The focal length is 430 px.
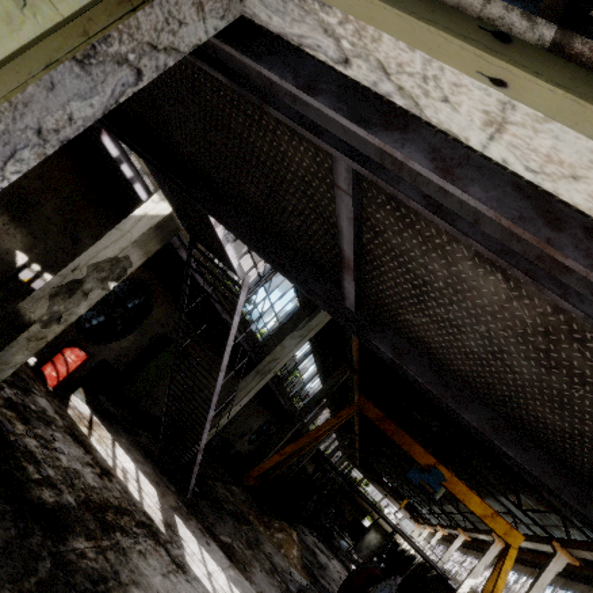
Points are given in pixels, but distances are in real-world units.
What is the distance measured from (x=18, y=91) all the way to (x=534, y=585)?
22.2 metres

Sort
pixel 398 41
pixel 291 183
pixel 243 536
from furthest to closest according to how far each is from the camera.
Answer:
pixel 243 536 > pixel 291 183 > pixel 398 41

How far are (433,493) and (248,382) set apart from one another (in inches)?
424

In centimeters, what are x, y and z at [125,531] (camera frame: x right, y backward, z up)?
(-272, -669, -378)

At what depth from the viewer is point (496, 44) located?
1.26m

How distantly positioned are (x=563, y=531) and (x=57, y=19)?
89.8 ft

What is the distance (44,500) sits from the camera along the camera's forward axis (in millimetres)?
5668

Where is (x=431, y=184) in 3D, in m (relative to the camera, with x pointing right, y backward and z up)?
(0.56, -1.80, 0.44)

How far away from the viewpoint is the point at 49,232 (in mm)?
9072

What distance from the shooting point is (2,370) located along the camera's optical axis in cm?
629

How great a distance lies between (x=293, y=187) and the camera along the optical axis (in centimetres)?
308

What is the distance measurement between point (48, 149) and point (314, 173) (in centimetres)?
144

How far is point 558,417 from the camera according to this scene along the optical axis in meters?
2.47

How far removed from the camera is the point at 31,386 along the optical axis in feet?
28.9

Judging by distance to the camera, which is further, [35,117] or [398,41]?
[35,117]

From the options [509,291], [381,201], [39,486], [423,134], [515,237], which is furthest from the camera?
[39,486]

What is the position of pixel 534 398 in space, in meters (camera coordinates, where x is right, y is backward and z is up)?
(1.47, -2.54, -0.64)

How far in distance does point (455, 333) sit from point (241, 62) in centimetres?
195

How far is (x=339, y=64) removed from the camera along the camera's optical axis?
174cm

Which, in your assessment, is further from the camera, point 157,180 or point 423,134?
point 157,180

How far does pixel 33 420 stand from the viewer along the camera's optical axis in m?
7.51

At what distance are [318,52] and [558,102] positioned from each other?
957 mm

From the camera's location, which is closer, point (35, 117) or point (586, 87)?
point (586, 87)
